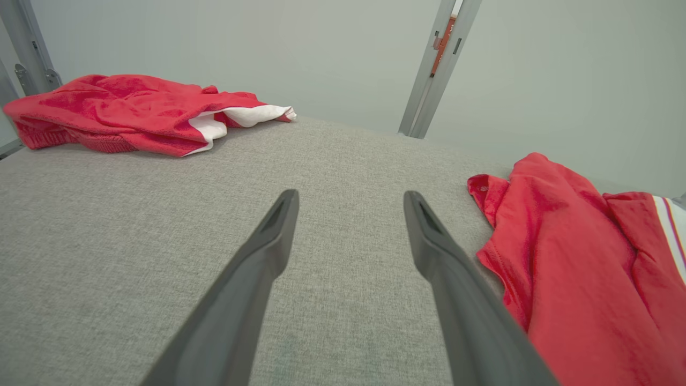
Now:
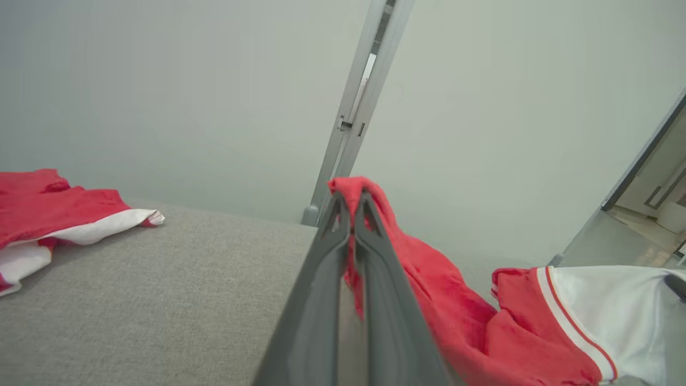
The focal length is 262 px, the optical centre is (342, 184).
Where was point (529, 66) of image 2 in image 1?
out of view
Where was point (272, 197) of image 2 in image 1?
[362, 124]
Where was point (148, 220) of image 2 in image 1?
[285, 114]
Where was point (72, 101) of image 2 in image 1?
[193, 37]
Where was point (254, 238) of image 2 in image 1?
[369, 136]
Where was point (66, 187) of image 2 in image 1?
[216, 92]
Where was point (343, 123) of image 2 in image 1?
[438, 41]
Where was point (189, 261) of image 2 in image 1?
[324, 144]
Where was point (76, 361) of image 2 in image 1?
[265, 192]
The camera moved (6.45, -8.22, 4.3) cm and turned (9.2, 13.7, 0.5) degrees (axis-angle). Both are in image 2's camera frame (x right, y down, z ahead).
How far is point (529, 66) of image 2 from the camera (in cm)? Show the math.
Same point in image 1: out of view, so can't triangulate
Estimated depth ~ 63.3 cm
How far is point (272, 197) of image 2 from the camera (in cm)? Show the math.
Same point in image 1: (362, 124)
Lens distortion: small
Without the rotation = (362, 124) rotated by (-9.2, -13.7, -0.5) degrees = (299, 167)
Shift in y = 167 - 197 = -30 px
Pixels from centre = 167 - 184 = -17 px
Depth = (focal length * move down - pixels from centre * move ahead) / shift = (262 * (-8.22) - (-17) * 4.3) / (-30) = (-2153.64 - (-73.1)) / (-30) = -2080.54 / (-30) = 69.4 cm
